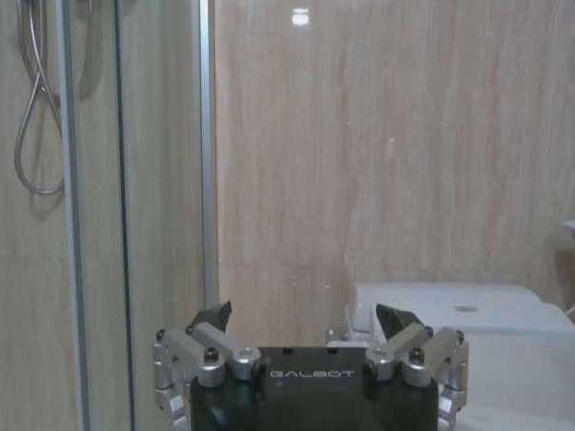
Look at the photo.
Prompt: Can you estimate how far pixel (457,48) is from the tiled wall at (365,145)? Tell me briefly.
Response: Going straight from the tiled wall at (365,145) to pixel (457,48) covers 0.295 meters.

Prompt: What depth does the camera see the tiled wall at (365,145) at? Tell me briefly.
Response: The depth of the tiled wall at (365,145) is 0.808 meters.

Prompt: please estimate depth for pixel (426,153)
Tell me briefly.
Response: Looking through the camera, pixel (426,153) is about 0.799 meters away.

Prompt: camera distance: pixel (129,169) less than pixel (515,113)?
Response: yes

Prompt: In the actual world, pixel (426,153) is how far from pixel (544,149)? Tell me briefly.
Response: Taking depth into account, pixel (426,153) and pixel (544,149) are 0.303 meters apart.

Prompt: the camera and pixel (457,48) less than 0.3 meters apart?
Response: no

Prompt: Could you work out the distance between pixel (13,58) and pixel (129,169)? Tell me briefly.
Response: Pixel (13,58) and pixel (129,169) are 0.629 meters apart.

